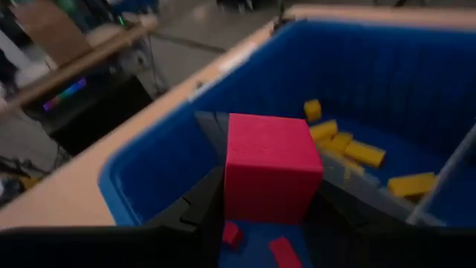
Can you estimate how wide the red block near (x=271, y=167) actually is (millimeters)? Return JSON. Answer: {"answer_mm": 32}
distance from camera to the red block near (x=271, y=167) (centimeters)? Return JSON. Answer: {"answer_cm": 7.7}
